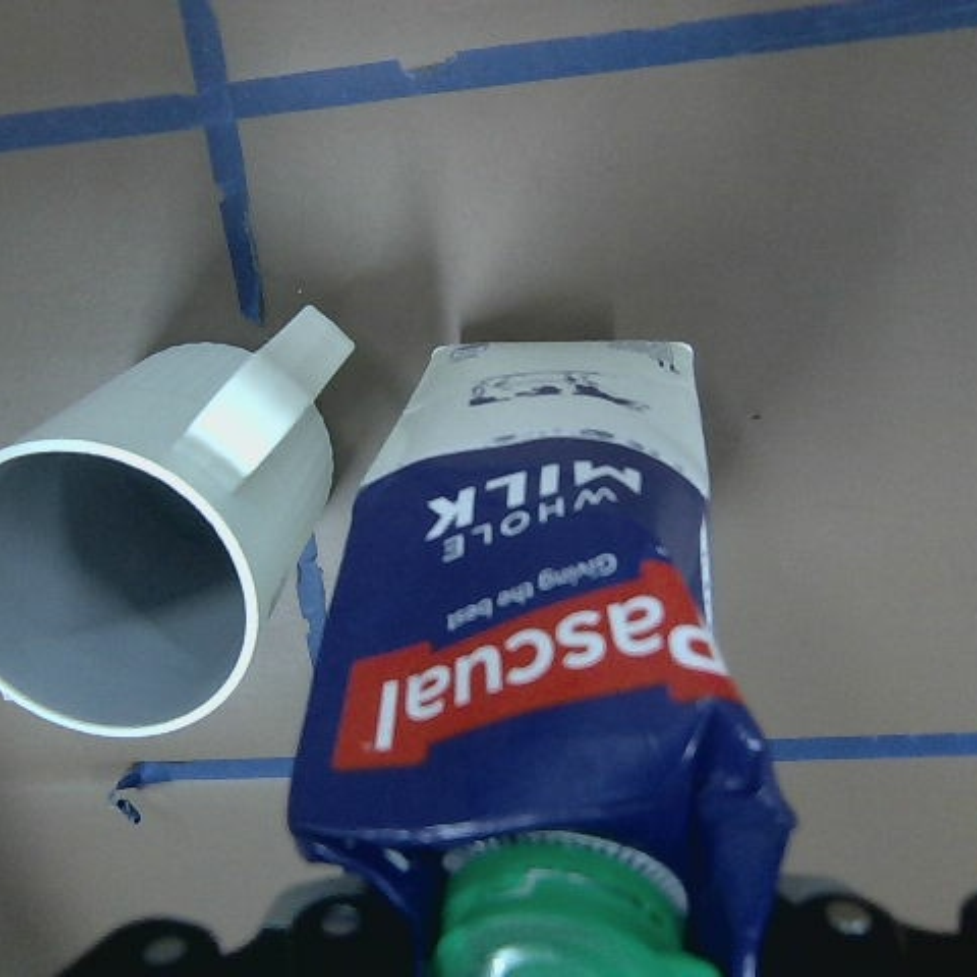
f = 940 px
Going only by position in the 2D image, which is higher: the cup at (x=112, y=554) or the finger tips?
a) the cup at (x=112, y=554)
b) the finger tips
a
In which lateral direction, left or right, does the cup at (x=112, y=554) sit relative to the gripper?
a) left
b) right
a
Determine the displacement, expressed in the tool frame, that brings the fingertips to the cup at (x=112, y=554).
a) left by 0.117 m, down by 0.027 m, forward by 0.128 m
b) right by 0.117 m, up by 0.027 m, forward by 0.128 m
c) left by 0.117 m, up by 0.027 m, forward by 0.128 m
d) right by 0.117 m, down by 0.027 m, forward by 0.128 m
c
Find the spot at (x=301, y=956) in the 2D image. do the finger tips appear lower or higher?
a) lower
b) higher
b
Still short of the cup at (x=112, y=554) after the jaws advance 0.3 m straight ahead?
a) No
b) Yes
a
